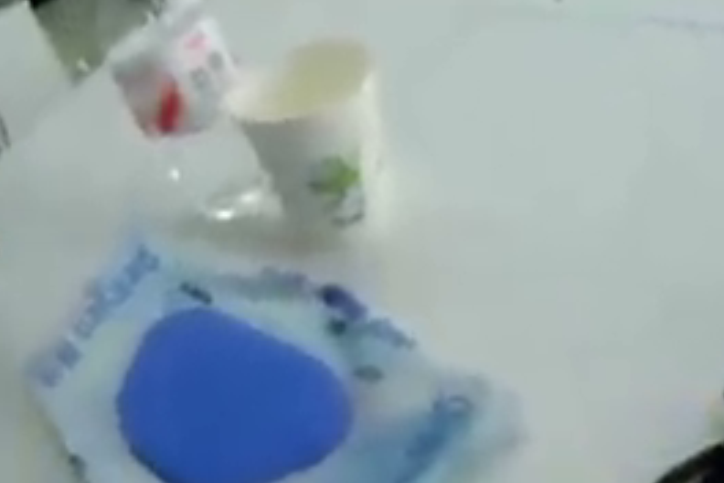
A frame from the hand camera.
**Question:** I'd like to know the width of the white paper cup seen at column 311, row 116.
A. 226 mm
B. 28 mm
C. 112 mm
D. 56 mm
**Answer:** D

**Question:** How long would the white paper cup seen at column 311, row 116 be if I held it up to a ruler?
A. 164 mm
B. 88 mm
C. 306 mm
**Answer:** B

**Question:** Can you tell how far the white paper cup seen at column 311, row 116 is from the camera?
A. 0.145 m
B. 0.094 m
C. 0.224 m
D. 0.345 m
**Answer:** C

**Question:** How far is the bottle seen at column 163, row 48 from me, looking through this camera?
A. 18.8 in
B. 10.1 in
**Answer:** B

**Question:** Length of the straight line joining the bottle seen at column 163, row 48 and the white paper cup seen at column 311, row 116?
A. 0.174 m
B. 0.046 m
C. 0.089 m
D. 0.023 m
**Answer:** C

